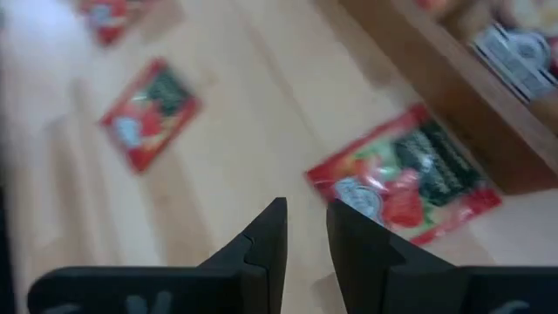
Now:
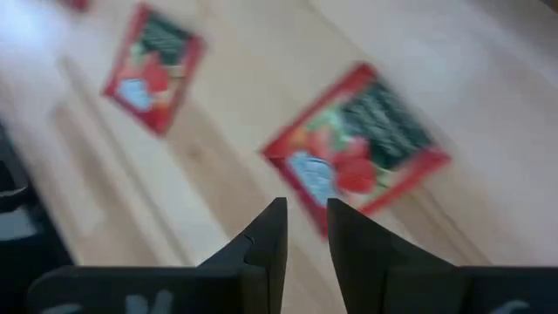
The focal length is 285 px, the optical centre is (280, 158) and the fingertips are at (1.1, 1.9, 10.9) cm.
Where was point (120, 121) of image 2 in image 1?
[106, 151]
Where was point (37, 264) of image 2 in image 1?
out of view
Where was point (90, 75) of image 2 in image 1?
[93, 104]
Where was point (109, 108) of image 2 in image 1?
[100, 138]
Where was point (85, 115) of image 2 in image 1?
[77, 137]
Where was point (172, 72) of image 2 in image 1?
[166, 122]
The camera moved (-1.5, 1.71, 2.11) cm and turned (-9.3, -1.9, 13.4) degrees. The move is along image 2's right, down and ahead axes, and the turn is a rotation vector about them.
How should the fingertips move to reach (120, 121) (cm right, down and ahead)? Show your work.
Match in image 1: (106, 151)
Lens distortion: small
Corrected for the turn = (106, 151) rotated by (9.3, 1.9, -13.4) degrees = (115, 144)
Disparity in y = 144 - 121 = 23 px
Pixels from centre = 144 - 158 = -14 px
Depth = (focal length * move down - pixels from centre * move ahead) / disparity = (285 * 1.71 - (-14) * 2.11) / 23 = (487.35 - (-29.54)) / 23 = 516.89 / 23 = 22.5 cm
Right of the camera: about -12.8 cm
Down from the camera: about -3.0 cm
From the fingertips = (right, down, depth) - fingertips = (-12.8, -3.0, 22.5) - (1.1, 1.9, 10.9) = (-13.9, -4.9, 11.6) cm
Is that point where the fingertips would close? no
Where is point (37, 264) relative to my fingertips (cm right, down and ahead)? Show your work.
Match in image 1: out of view, so can't triangulate
Depth: about 24.1 cm
Right of the camera: about -20.9 cm
Down from the camera: about 9.1 cm
From the fingertips = (right, down, depth) - fingertips = (-20.9, 9.1, 24.1) - (1.1, 1.9, 10.9) = (-22.0, 7.2, 13.2) cm
Is that point where the fingertips would close? no
